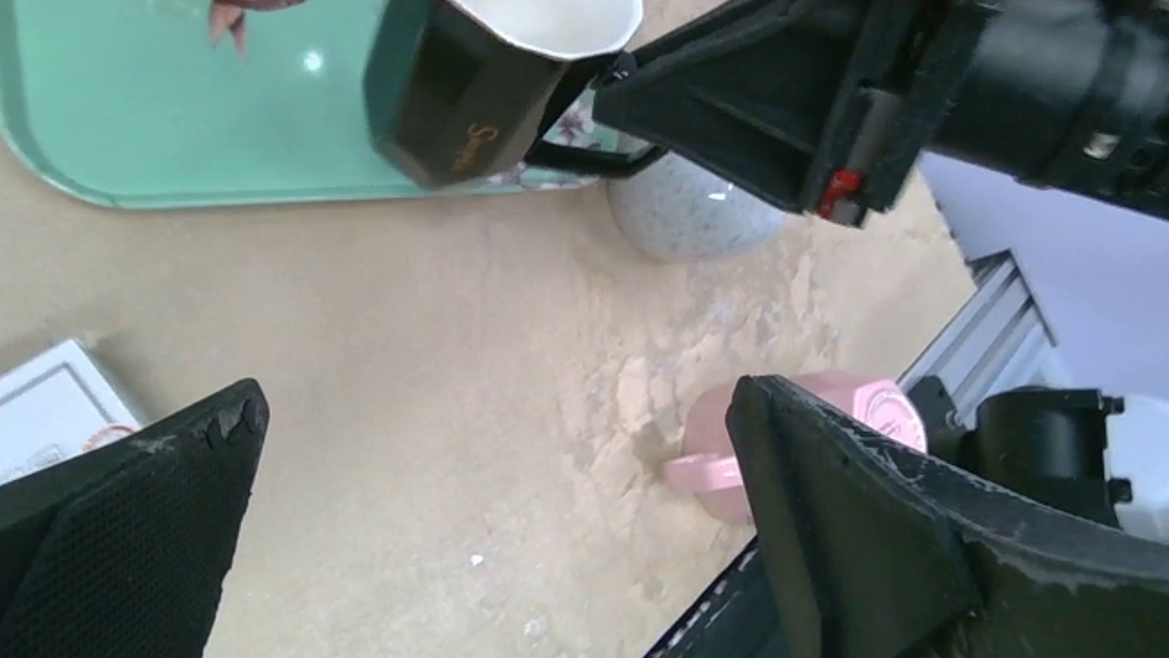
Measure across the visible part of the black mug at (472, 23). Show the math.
Real size ≈ 9.1 cm
Edges: (376, 30), (641, 12)
Apparent size = √((641 − 376)² + (30 − 12)²) = 266 px
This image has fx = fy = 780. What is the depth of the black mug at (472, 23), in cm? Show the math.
Distance = focal length × real size ÷ apparent size = 780 × 9.1 ÷ 266 = 26.7 cm
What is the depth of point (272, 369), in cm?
33.7
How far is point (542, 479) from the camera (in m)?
0.395
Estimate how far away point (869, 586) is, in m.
0.101
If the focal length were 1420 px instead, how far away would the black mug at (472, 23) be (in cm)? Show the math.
Distance = focal length × real size ÷ apparent size = 1420 × 9.1 ÷ 266 = 48.6 cm
